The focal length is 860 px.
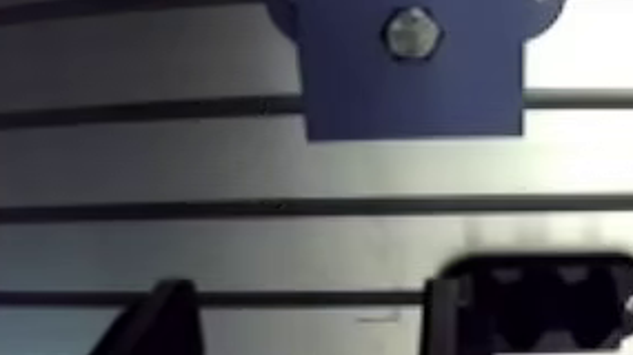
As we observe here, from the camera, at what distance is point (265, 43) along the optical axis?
0.353m

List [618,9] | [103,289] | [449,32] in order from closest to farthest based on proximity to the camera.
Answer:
1. [449,32]
2. [618,9]
3. [103,289]

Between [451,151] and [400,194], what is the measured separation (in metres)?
0.030

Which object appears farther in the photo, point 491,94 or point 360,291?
point 360,291

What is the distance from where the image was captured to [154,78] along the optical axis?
0.366m

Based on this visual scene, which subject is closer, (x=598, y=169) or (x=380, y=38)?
(x=380, y=38)

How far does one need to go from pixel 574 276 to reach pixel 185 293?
0.817 ft

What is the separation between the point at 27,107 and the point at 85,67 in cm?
3.7

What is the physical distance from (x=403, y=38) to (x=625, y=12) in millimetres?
113

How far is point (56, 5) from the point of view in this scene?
14.25 inches

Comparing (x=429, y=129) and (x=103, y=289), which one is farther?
(x=103, y=289)

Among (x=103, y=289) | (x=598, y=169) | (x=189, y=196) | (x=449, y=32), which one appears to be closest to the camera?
(x=449, y=32)

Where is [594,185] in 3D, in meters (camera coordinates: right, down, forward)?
(0.122, 0.003, 0.361)

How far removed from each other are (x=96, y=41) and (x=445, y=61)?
166 millimetres

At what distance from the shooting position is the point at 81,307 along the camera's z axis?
429 mm

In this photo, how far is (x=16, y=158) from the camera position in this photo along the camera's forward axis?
1.293ft

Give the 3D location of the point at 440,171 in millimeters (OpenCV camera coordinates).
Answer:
(54, -2, 369)

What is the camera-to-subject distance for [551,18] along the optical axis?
0.321 meters

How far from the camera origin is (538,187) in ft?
1.197

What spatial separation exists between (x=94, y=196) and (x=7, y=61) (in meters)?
0.076

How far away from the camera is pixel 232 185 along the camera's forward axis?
38.5cm

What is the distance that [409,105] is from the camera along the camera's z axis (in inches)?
11.09

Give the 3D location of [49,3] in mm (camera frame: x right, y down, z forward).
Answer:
(-120, -77, 362)
